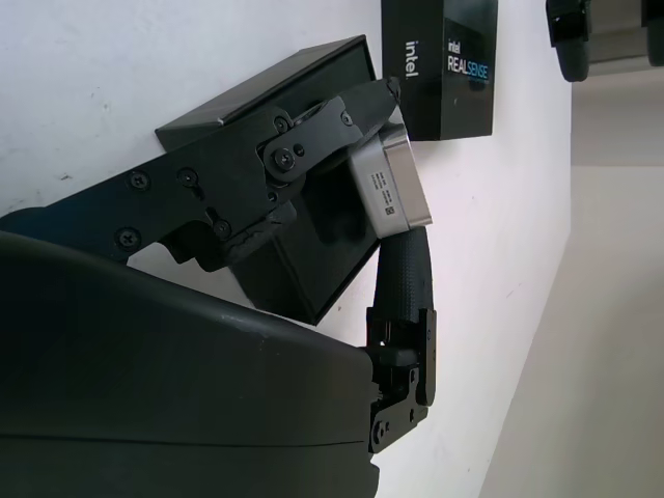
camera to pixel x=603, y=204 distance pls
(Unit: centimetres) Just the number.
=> 80.2
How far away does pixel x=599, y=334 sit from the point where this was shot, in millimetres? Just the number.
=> 649
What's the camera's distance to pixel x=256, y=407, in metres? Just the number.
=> 0.069
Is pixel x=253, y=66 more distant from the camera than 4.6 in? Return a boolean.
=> True
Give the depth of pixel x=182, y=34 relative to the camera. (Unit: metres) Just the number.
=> 0.140
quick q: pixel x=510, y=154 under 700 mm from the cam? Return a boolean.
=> True
